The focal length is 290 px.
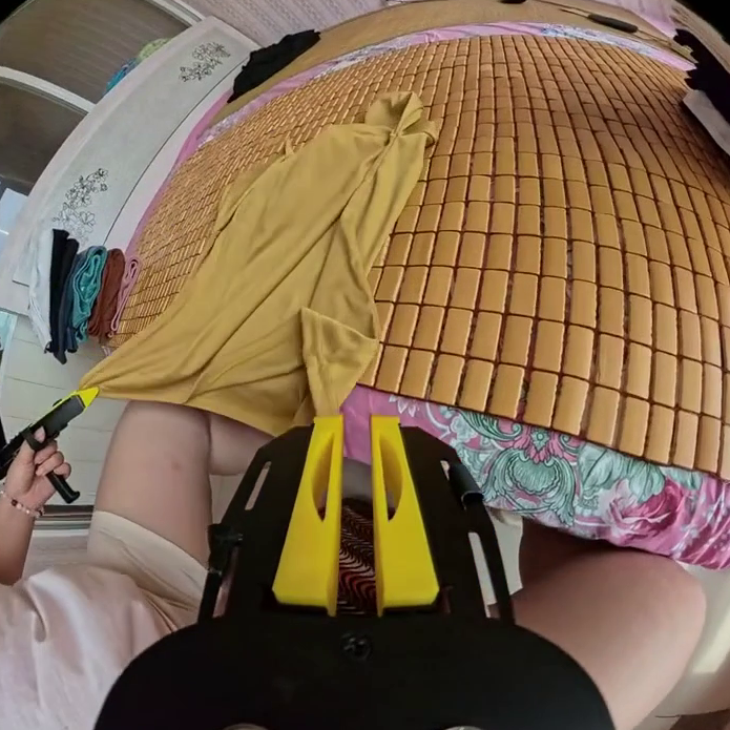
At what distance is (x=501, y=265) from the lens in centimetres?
23.2

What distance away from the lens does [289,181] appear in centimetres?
43.5

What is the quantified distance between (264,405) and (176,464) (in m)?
0.193

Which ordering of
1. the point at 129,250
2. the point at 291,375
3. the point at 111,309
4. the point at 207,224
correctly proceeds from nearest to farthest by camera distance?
the point at 291,375
the point at 207,224
the point at 111,309
the point at 129,250

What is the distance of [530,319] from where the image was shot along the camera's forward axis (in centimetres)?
20.8

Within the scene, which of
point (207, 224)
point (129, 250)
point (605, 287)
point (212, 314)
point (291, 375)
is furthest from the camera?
point (129, 250)

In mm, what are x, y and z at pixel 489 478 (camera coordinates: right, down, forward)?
(96, 83, 200)

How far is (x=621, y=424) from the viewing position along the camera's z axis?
158 mm

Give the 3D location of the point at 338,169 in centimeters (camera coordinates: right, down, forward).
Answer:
(-3.6, -28.4, 38.4)

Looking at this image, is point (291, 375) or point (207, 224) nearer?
point (291, 375)

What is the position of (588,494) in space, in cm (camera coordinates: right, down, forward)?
(16.2, 8.4, 16.2)

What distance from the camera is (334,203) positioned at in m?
0.357

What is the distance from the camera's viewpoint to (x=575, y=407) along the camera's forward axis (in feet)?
0.579

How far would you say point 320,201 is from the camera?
37.4 centimetres

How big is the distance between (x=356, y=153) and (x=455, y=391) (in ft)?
1.229

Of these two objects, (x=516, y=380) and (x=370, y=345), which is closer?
(x=516, y=380)

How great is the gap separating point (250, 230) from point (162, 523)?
0.444 metres

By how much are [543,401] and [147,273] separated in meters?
0.918

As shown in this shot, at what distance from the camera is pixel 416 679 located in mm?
30

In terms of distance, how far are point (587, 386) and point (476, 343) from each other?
0.294 feet

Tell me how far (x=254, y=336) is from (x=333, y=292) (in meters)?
0.113

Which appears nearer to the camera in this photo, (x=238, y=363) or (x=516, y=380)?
(x=516, y=380)

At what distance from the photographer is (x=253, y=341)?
34.0cm
